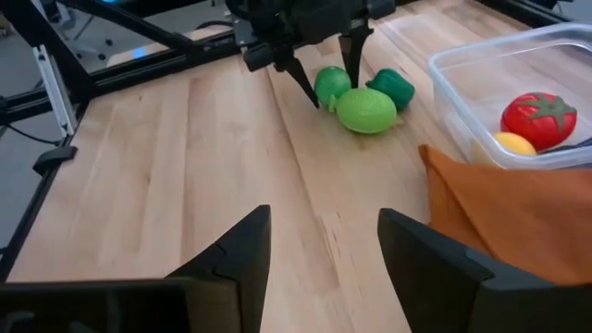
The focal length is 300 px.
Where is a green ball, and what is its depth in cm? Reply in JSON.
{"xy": [364, 107], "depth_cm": 33.0}
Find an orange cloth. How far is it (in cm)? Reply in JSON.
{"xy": [514, 212], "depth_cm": 20.4}
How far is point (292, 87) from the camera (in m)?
0.455
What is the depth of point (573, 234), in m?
0.188
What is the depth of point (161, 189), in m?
0.364
